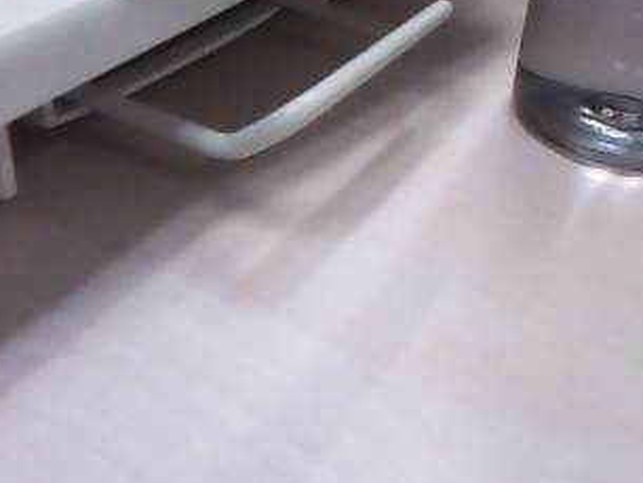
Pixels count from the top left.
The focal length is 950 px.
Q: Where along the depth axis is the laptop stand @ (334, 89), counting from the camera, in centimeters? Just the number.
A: 22.2
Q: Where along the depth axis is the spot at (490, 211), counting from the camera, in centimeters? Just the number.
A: 24.8
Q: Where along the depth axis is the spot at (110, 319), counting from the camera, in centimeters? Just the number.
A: 21.0
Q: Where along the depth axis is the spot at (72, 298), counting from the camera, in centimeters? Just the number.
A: 21.5
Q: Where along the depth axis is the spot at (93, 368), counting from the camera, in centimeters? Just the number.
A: 19.9
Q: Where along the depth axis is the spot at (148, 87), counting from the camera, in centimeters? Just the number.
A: 28.5
